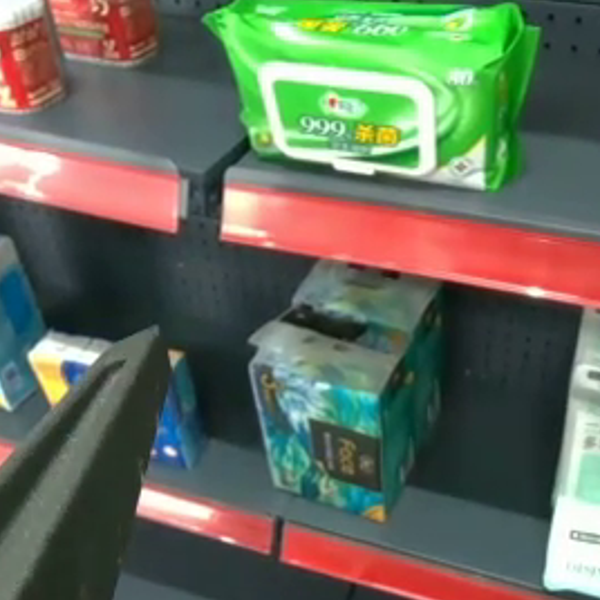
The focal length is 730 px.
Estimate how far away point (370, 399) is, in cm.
64.7
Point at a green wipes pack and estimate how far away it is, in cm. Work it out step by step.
Pixel: (383, 86)
Endpoints: (237, 86), (524, 98)
Size in the image = sqrt((524 - 237)^2 + (98 - 86)^2) = 287 px
Physical size: about 18.5 cm
Distance from the camera = focal length * physical size / size in the image = 730 * 18.5 / 287 = 47.1 cm
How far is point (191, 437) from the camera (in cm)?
79.5
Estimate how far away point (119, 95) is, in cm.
58.4
